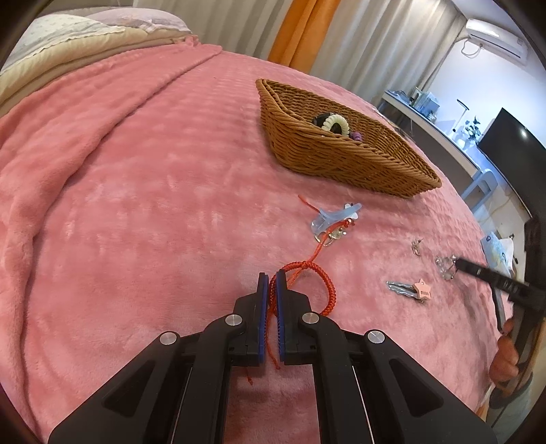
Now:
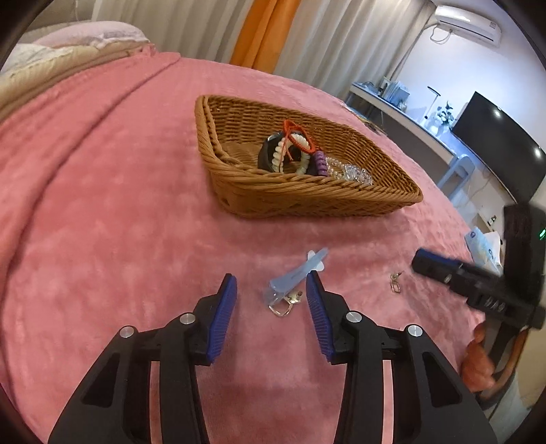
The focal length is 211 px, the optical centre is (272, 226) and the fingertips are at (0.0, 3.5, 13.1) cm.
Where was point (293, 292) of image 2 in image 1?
[334, 227]
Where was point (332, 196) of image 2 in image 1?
[367, 157]
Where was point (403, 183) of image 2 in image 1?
[424, 172]
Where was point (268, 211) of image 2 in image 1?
[316, 168]
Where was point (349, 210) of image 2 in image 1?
[379, 185]
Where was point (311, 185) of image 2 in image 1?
[353, 144]
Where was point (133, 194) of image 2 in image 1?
[203, 141]
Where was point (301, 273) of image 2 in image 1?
[341, 215]
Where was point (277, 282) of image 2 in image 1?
[323, 216]
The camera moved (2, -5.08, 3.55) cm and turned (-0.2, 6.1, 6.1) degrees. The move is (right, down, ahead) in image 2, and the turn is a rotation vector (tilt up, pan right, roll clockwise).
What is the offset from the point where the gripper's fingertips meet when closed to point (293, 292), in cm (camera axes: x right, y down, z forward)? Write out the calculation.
Same point in image 1: (334, 227)
Lens distortion: small
Without the rotation = (334, 227) rotated by (0.2, -6.1, -6.1) degrees = (310, 221)
Disparity in y = 221 - 292 = -71 px
Pixels from centre = 221 - 226 = -5 px
Depth = (focal length * move down - pixels from centre * move ahead) / disparity = (211 * (-5.08) - (-5) * 3.55) / (-71) = (-1071.88 - (-17.75)) / (-71) = -1054.13 / (-71) = 14.8 cm
Right of the camera ~ 1.5 cm
Down from the camera ~ 4.9 cm
From the fingertips = (right, down, depth) - fingertips = (1.5, 4.9, 14.8) - (0.0, 3.5, 13.1) = (1.5, 1.4, 1.7) cm
Would the fingertips close on that exact spot? maybe
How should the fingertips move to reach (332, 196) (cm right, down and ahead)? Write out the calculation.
Same point in image 1: (367, 157)
Lens distortion: too large to triangulate
Estimated depth ~ 14.9 cm
Right of the camera = (x - centre x) * depth / focal length = (332 - 272) * 14.9 / 211 = 4.2 cm
Down from the camera = (y - centre y) * depth / focal length = (196 - 226) * 14.9 / 211 = -2.1 cm
From the fingertips = (right, down, depth) - fingertips = (4.2, -2.1, 14.9) - (0.0, 3.5, 13.1) = (4.2, -5.6, 1.8) cm
Would the fingertips close on that exact spot? no
